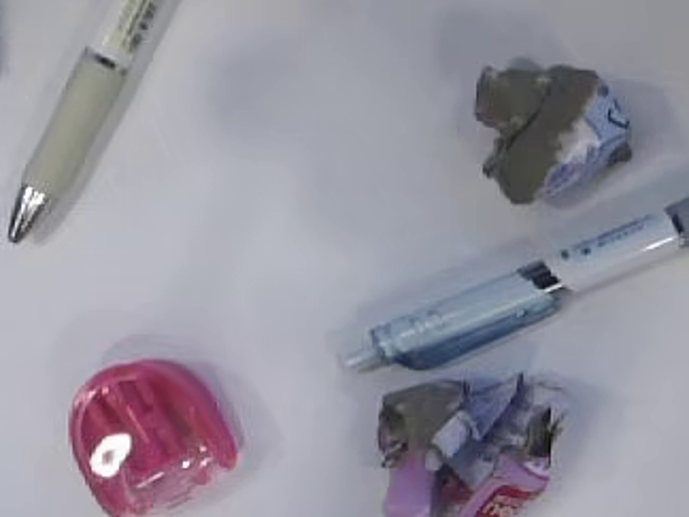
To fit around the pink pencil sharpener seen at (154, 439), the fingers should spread 1.5 inches.
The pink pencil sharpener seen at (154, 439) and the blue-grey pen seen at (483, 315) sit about 3.6 inches from each other.
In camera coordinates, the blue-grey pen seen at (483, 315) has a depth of 10.7 inches.
